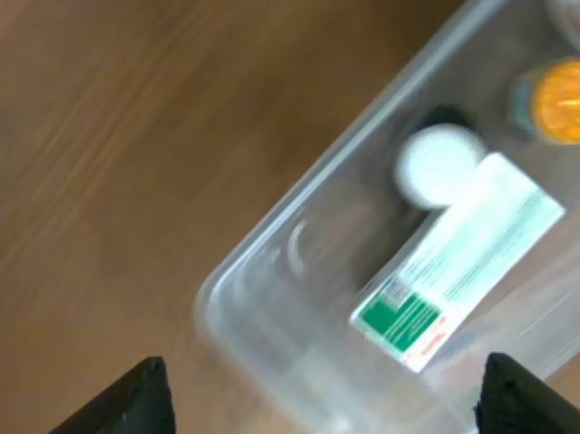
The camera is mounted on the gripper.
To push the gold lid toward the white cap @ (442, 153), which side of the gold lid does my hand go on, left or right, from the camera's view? right
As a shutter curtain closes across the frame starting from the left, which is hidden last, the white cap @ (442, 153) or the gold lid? the gold lid
